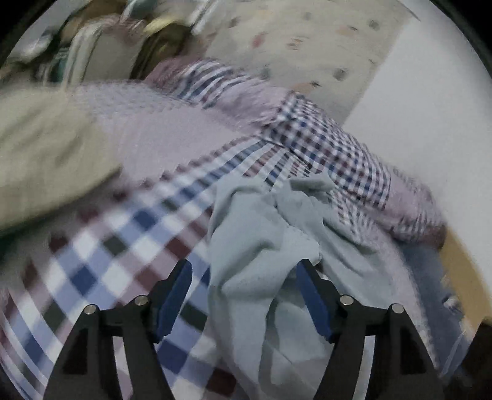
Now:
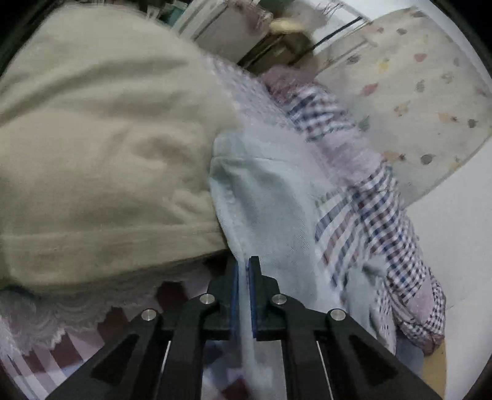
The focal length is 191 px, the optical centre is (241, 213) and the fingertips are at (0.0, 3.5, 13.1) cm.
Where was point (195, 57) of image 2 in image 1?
[50, 100]
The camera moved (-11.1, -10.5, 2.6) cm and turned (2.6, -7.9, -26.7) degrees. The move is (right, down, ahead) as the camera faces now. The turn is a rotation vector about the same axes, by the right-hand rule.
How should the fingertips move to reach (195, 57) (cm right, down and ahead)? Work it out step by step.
In image 1: (50, 100)
Lens distortion: too large to triangulate
Depth by eye ≈ 15.4 cm
Right of the camera ≈ -5.1 cm
Down from the camera ≈ -17.3 cm
From the fingertips = (right, down, depth) - fingertips = (-5.1, -17.3, 15.4) - (0.0, 3.5, 13.1) = (-5.1, -20.8, 2.3) cm
If I closed now, would that point be between the fingertips? no
